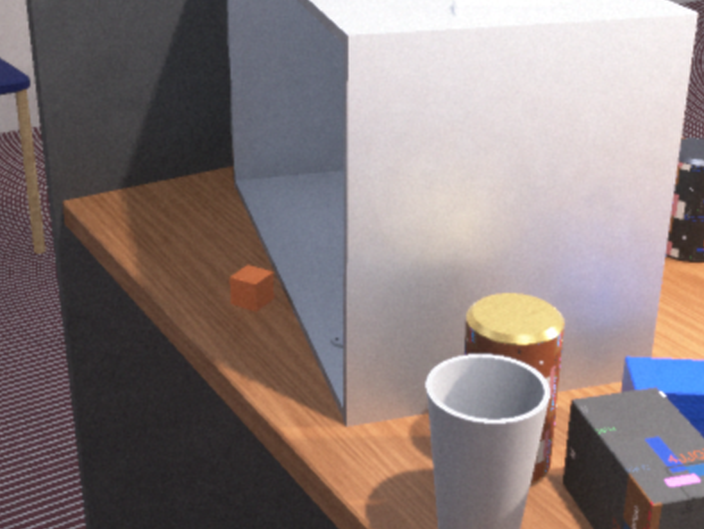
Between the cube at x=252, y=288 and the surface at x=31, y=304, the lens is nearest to the cube at x=252, y=288.
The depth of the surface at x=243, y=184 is 1217 millimetres.
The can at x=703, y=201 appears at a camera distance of 1030 millimetres.
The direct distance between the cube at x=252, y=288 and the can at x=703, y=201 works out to 447 millimetres.
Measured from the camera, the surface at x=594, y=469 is 696 millimetres away.
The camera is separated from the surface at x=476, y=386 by 700 millimetres.
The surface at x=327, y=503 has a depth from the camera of 758 millimetres.
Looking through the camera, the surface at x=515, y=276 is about 794 millimetres away.
